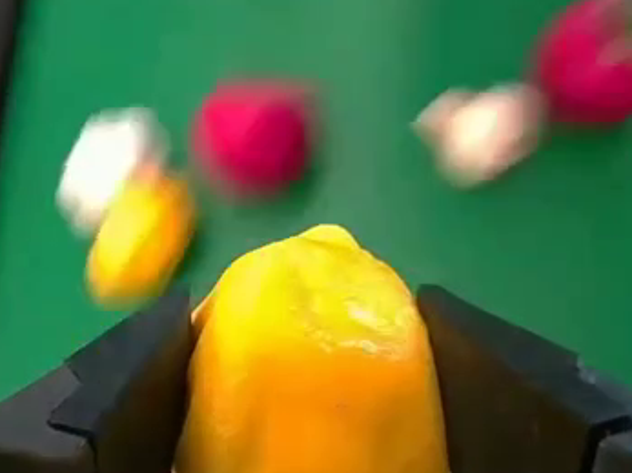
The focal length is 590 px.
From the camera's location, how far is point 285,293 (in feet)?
0.296

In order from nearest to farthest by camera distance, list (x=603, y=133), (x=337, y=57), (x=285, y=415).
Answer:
(x=285, y=415), (x=603, y=133), (x=337, y=57)

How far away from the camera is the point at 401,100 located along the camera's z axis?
1.248ft

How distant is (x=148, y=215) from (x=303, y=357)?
261 millimetres

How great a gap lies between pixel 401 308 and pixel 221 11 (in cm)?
37.4

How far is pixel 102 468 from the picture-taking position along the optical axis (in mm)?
59

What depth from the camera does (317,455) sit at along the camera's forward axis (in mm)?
82

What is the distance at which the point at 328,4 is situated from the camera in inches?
16.08

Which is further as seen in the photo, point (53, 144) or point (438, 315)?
point (53, 144)

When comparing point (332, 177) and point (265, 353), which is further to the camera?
point (332, 177)

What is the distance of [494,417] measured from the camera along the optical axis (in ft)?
0.267

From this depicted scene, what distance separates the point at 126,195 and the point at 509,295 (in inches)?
8.80

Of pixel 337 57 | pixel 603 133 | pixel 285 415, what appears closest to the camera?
pixel 285 415

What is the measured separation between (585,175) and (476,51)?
0.102m

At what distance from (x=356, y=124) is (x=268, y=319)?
1.005 feet

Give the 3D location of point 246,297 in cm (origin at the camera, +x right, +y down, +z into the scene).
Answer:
(-1.1, 0.9, 9.0)

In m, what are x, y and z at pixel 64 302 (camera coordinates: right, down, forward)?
(-0.162, 0.043, 0.367)

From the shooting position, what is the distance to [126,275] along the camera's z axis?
325mm

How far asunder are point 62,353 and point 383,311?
1.048 feet

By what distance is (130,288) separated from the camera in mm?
330

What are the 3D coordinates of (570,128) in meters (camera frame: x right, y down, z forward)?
(0.149, -0.064, 0.363)

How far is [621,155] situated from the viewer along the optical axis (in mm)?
355

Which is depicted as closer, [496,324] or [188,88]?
[496,324]
